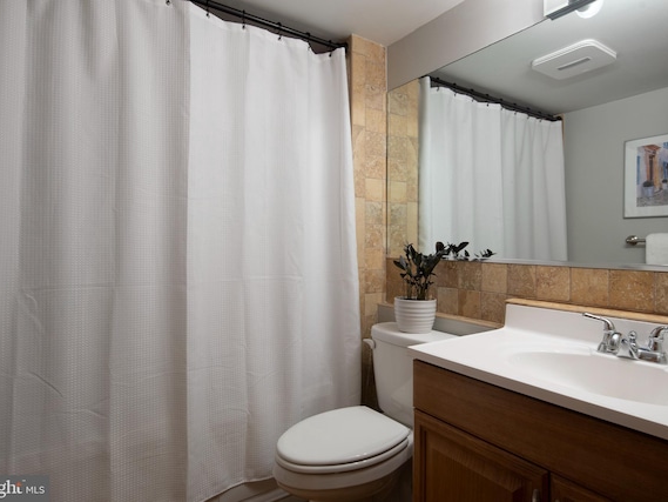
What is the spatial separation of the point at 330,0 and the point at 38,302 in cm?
154

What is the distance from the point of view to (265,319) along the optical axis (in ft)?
5.40

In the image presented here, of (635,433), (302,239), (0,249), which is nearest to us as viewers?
(635,433)

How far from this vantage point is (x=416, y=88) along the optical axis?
6.15 feet

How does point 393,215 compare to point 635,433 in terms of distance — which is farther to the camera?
point 393,215

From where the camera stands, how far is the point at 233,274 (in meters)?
1.57

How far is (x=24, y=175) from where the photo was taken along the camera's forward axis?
123cm

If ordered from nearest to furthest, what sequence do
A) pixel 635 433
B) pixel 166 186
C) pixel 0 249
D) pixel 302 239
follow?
pixel 635 433, pixel 0 249, pixel 166 186, pixel 302 239

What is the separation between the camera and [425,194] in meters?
1.89

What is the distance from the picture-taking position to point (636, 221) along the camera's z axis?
3.80 ft

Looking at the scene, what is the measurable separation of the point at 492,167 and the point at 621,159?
0.49 m

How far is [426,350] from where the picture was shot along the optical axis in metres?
1.09

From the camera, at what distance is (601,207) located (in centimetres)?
124

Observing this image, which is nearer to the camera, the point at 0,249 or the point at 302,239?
the point at 0,249

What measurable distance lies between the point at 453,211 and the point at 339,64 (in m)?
0.87

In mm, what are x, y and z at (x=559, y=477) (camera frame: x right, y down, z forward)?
(460, 462, 785)

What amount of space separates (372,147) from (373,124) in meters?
0.12

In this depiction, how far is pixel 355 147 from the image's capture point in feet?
6.26

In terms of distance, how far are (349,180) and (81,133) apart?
103 cm

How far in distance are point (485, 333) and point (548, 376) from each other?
0.24 meters

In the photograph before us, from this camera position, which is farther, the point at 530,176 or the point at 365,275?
the point at 365,275

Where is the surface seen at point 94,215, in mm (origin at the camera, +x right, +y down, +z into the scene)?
(-796, -117, 1323)

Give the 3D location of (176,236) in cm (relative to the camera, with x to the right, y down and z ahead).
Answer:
(-58, -5, 145)
